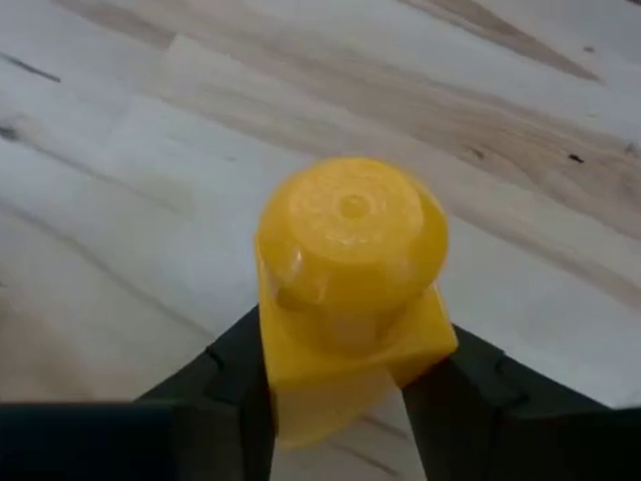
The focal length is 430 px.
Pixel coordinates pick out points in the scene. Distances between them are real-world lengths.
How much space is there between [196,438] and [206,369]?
0.090 feet

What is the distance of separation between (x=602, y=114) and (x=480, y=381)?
0.122 m

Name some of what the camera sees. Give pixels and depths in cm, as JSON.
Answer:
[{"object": "yellow brick", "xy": [350, 289], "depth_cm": 6.0}]

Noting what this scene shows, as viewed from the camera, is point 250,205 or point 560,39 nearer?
point 250,205

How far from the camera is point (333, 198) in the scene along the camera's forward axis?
6.5 cm

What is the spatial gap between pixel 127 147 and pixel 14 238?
0.038 meters

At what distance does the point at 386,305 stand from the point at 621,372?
99mm

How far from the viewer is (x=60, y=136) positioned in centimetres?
11.8

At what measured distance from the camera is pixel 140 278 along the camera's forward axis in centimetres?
11.1

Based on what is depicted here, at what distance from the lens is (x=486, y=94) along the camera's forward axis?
0.141m

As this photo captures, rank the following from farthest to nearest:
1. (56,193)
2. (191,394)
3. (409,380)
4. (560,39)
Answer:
(560,39), (56,193), (409,380), (191,394)

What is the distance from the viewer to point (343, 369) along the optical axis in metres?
0.071

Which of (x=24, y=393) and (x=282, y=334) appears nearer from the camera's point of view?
(x=282, y=334)

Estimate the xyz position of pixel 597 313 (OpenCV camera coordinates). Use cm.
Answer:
(7.9, 2.1, 12.6)

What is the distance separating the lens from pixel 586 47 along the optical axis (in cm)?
15.2

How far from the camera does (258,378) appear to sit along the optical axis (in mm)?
67

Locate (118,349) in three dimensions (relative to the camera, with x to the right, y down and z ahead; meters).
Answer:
(-0.050, 0.027, 0.105)

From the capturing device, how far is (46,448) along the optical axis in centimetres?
3.5
